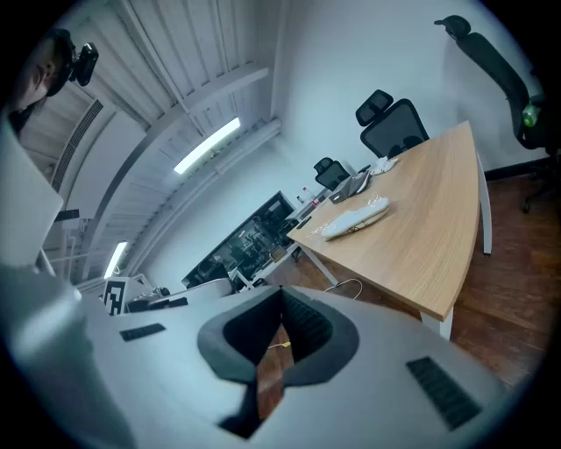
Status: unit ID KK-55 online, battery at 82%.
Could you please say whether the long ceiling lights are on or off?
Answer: The long ceiling lights are on.
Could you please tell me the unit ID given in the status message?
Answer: KK-55
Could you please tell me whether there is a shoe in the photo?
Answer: Yes, there is.
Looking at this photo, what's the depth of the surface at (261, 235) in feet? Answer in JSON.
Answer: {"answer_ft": 10.6}
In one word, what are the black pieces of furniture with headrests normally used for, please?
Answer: Sitting
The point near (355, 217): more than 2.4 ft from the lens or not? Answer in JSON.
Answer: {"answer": false}
